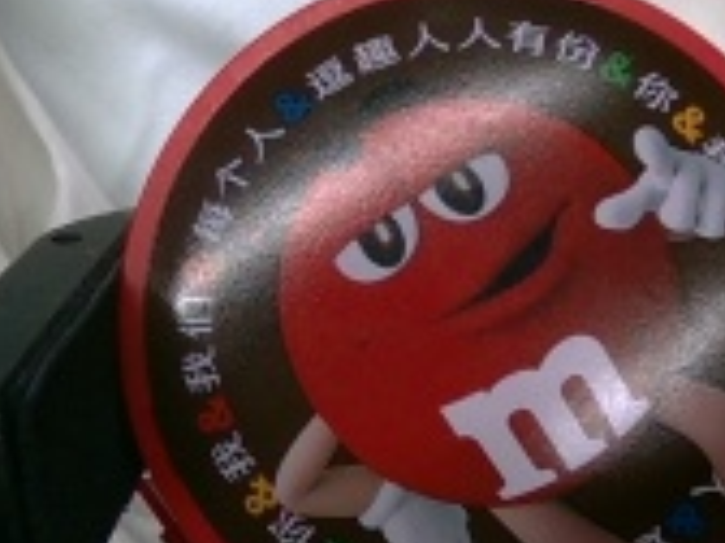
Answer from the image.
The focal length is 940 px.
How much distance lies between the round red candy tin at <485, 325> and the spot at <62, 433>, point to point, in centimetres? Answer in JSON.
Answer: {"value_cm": 3.4}
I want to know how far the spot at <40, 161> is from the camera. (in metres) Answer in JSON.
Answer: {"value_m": 0.185}
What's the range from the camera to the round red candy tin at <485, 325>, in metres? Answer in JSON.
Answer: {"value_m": 0.070}
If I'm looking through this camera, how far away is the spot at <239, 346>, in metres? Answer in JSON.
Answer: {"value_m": 0.073}
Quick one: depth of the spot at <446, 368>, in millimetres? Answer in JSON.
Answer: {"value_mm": 70}
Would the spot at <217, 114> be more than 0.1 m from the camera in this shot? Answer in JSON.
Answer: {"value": false}
